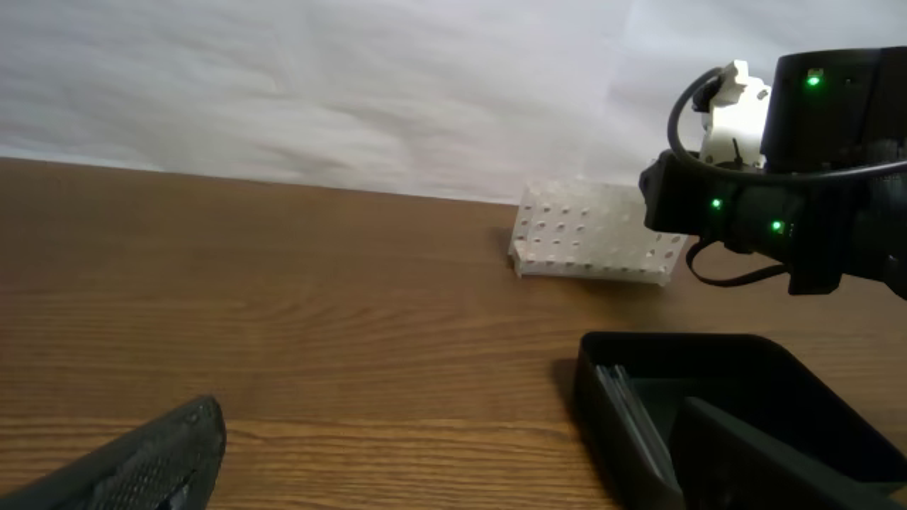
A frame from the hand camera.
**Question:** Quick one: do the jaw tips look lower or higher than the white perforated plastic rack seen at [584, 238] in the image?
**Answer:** The jaw tips are lower in the image.

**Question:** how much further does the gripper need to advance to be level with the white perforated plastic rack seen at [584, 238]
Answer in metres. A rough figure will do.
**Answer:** The white perforated plastic rack seen at [584, 238]: 0.39 metres.

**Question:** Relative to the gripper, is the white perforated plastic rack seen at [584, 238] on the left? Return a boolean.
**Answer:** false

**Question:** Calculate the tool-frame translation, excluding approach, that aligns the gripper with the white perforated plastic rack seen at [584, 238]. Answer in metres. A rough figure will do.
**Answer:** The sideways and vertical offset from the gripper's axis to the white perforated plastic rack seen at [584, 238] is 0.13 metres to the right and 0.13 metres down.

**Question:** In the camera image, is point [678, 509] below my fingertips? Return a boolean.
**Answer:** True.

